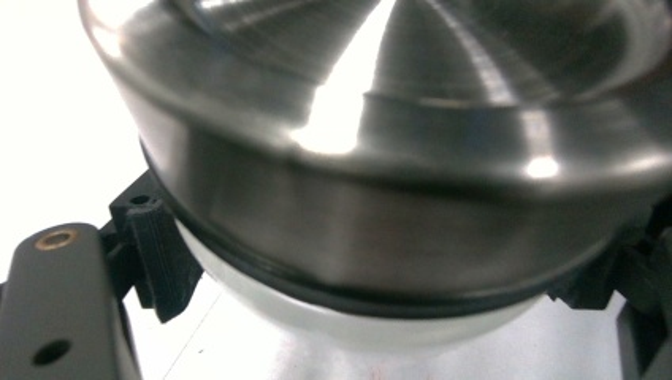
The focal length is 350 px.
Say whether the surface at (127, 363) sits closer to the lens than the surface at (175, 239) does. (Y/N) Y
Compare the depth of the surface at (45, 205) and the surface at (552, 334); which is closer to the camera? surface at (552, 334)
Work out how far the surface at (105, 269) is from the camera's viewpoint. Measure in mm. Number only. 63
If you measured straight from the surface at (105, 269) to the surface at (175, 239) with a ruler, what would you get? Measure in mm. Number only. 19
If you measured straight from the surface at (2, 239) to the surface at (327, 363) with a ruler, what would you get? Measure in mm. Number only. 202
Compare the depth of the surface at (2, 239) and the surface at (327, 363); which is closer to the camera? surface at (327, 363)
